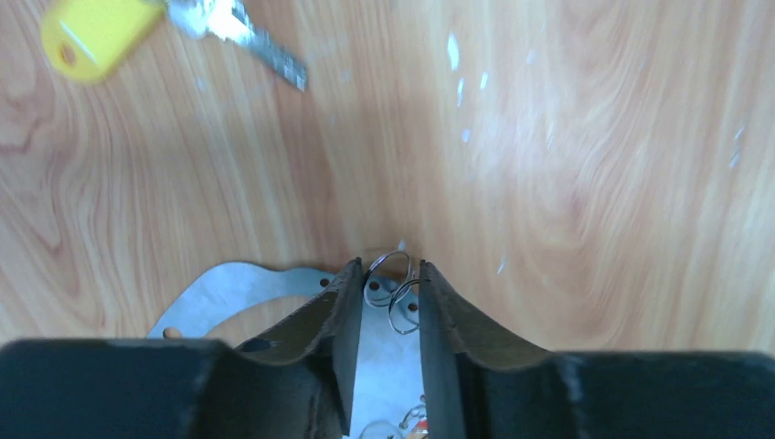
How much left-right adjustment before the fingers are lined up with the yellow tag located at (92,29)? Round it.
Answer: left: 4in
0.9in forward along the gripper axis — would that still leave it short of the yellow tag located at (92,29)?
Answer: yes
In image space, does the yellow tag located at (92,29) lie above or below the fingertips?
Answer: above
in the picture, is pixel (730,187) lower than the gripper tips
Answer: no
